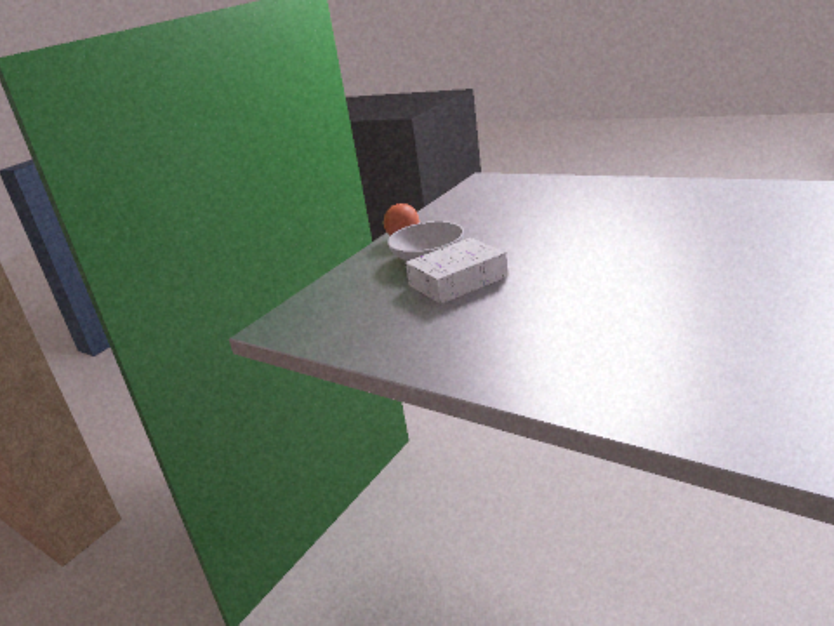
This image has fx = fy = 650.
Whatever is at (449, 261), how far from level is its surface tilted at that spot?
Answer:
roughly 0 deg
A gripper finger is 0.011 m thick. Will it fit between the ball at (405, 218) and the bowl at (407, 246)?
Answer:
yes
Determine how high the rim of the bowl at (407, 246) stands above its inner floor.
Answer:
roughly 0.038 m
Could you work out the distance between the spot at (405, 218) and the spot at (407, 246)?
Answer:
roughly 0.060 m
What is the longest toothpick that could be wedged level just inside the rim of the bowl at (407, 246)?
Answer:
roughly 0.125 m
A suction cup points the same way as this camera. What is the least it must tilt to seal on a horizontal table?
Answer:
roughly 62 deg
